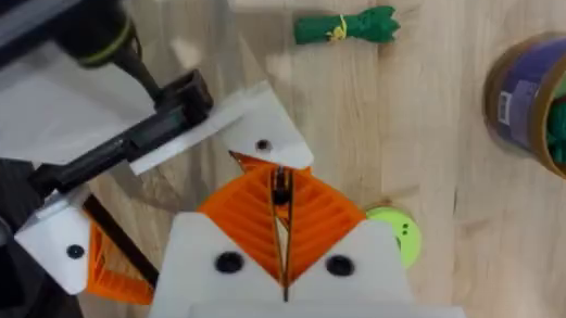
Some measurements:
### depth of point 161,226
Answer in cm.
43 cm

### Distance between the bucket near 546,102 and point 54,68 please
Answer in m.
0.37 m

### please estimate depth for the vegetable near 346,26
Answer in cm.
37 cm

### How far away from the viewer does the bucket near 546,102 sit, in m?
0.34 m

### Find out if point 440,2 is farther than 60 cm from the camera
no

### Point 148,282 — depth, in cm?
26 cm

